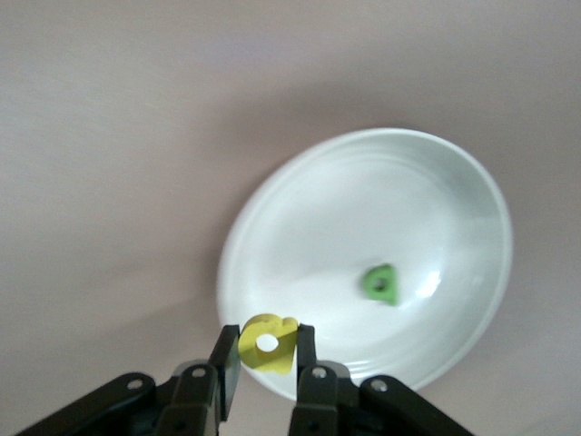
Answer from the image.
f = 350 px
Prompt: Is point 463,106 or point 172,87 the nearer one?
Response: point 172,87

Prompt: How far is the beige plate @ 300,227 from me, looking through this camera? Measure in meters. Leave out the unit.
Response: 0.227

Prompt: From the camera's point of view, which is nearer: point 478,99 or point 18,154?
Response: point 18,154

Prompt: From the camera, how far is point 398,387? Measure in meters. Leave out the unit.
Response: 0.108

